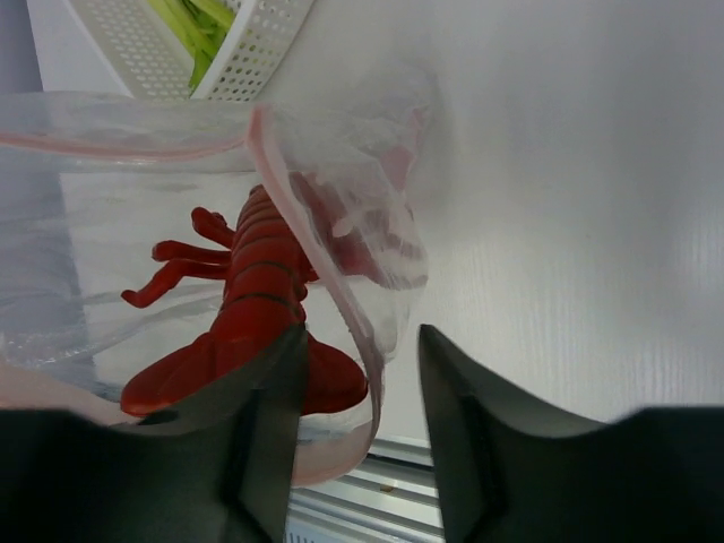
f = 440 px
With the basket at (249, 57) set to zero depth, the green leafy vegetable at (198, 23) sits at seven centimetres.
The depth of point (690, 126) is twenty-six centimetres.
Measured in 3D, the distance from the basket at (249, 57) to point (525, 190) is twenty-five centimetres.
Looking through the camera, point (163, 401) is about thirteen centimetres away.
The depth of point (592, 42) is twenty-eight centimetres.
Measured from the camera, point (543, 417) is seven centimetres away.
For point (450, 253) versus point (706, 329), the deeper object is point (450, 253).
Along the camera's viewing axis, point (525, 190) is thirty-two centimetres out.
